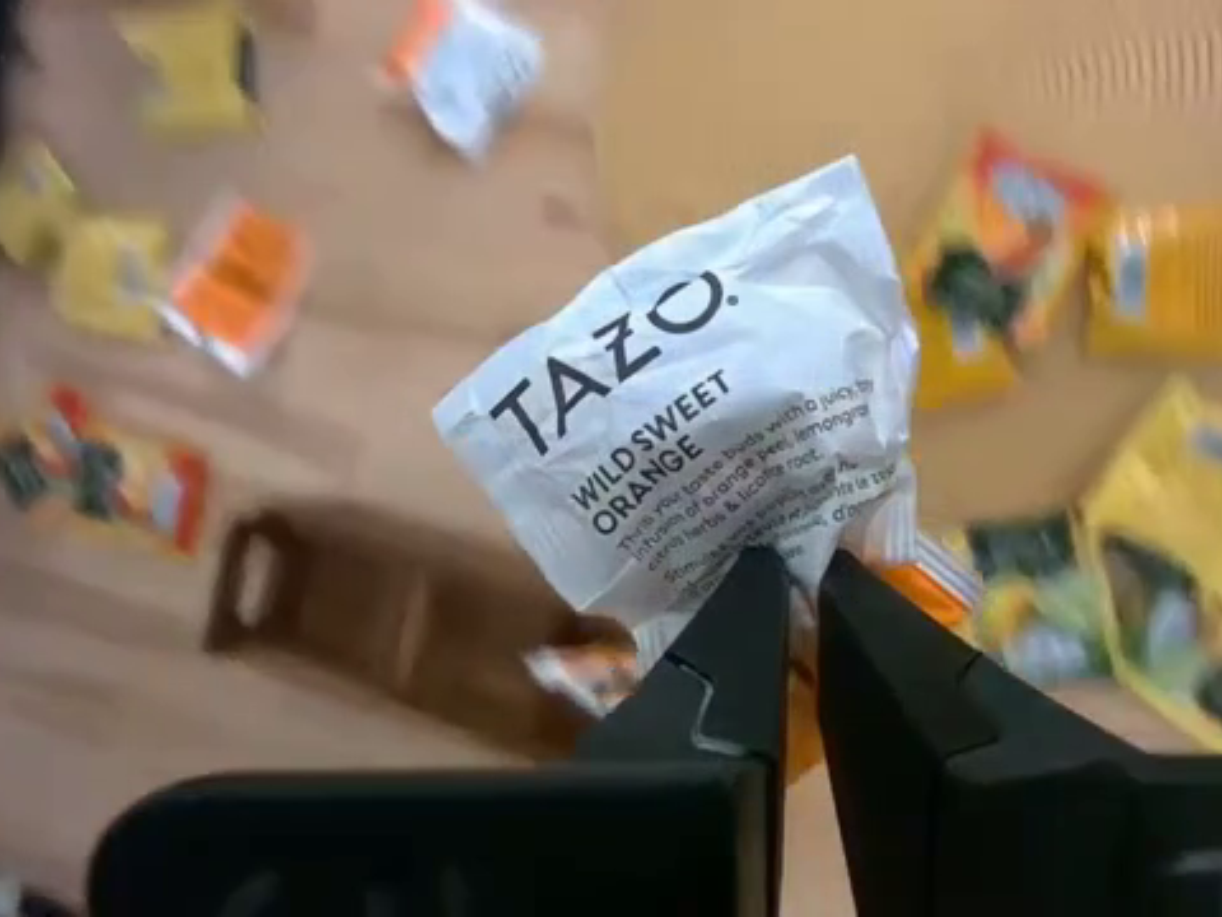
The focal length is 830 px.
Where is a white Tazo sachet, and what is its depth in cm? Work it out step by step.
Location: (673, 431)
Opposite edges: (507, 518), (916, 340)
Size in the image = √((916 - 507)² + (518 - 340)²) = 446 px
Real size ≈ 5.9 cm
Depth = focal length × real size / size in the image = 830 × 5.9 / 446 = 11.0 cm
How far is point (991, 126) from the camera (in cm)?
35.8
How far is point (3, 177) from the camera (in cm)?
47.1
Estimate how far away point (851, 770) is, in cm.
8.3
